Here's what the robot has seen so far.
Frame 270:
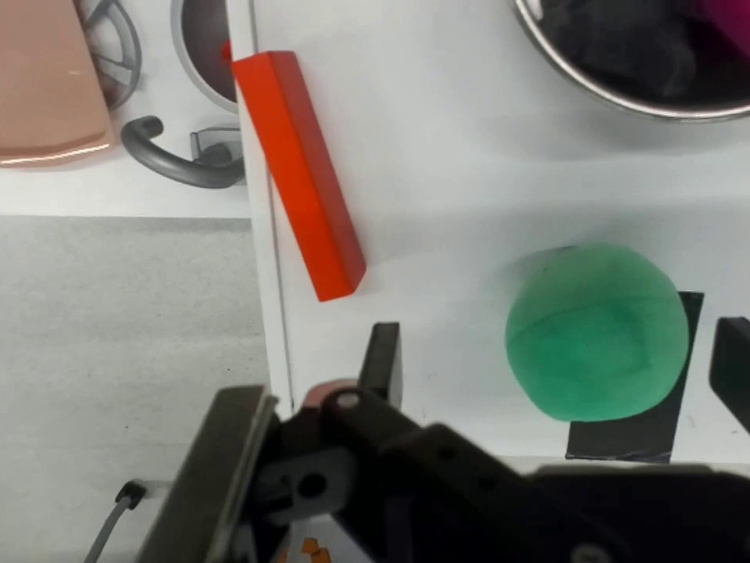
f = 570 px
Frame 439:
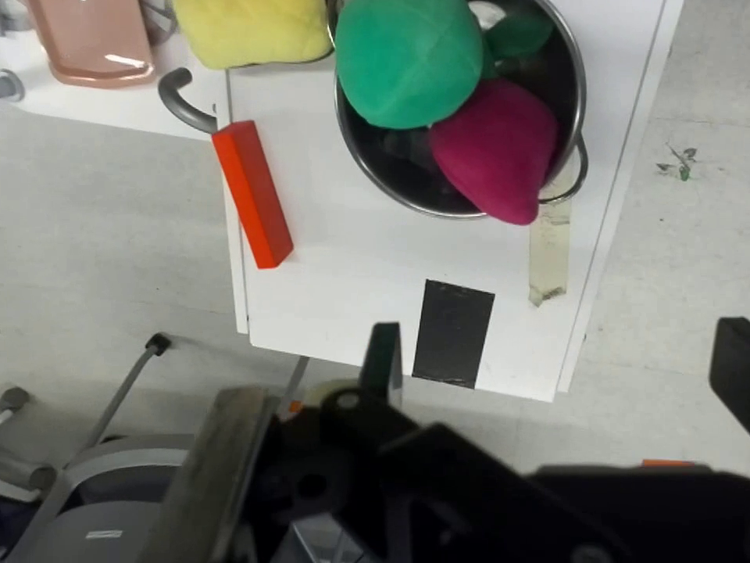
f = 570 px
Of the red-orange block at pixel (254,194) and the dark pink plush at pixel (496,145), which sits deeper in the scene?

the red-orange block

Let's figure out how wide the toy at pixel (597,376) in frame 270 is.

roughly 0.065 m

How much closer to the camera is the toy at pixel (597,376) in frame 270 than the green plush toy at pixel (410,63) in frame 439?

0.032 m

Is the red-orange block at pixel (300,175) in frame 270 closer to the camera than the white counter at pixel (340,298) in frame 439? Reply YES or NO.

YES

